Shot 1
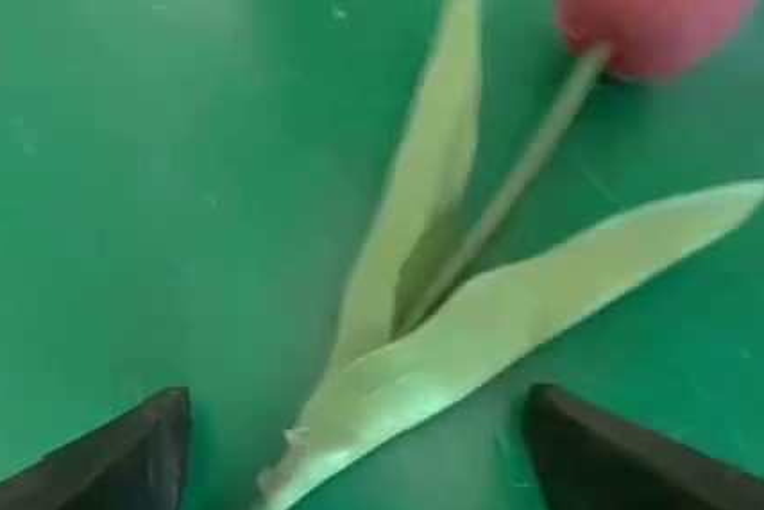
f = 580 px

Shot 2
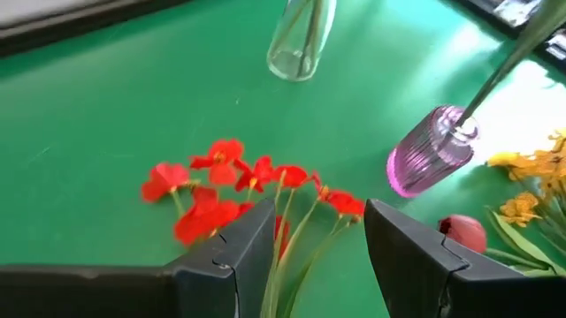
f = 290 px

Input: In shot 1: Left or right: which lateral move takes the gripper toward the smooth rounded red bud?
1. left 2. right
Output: 2
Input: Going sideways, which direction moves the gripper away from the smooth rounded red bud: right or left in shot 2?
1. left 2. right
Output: 1
